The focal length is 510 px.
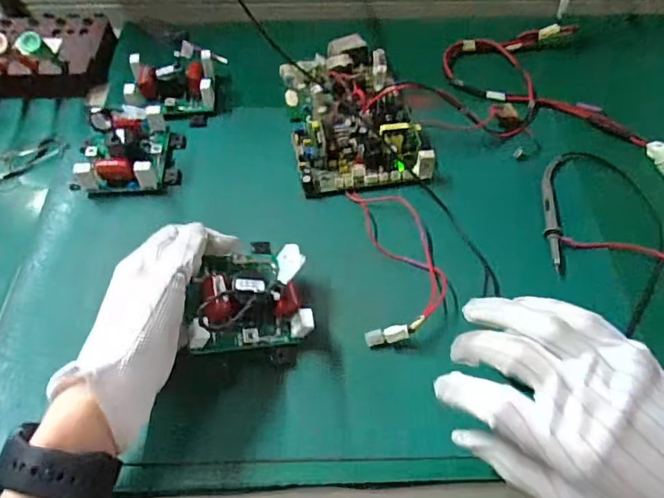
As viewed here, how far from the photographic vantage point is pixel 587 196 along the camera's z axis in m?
0.481

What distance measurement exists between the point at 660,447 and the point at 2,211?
52.3 cm

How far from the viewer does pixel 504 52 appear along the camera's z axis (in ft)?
1.969

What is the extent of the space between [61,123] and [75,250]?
0.182 metres

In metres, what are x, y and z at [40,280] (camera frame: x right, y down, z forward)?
(-0.237, 0.026, 0.414)

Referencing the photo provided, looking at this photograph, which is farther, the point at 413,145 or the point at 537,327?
the point at 413,145

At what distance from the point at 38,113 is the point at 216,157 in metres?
0.213

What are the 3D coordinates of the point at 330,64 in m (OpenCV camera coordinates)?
(-0.001, -0.194, 0.537)

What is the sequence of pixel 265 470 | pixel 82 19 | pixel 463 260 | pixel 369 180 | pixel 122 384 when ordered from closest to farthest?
pixel 122 384, pixel 265 470, pixel 463 260, pixel 369 180, pixel 82 19

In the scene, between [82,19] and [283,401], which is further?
[82,19]

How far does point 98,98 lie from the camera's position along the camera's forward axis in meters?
0.553

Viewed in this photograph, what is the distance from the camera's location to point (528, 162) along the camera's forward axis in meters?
0.505

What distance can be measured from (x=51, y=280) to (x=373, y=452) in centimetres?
28.7

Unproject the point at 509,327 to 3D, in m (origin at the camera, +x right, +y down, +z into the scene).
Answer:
(0.101, 0.045, 0.290)

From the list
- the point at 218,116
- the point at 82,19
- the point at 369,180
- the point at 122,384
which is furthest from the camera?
the point at 82,19

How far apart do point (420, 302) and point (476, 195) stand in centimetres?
13.8

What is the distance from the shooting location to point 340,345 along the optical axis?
38.8cm

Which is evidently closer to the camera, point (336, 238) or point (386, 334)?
point (386, 334)

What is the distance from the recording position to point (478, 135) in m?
0.509

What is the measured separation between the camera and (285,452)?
1.135ft

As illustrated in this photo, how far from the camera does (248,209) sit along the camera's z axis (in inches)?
18.04

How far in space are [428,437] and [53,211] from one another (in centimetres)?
37.2

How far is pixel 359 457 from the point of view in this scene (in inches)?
13.52
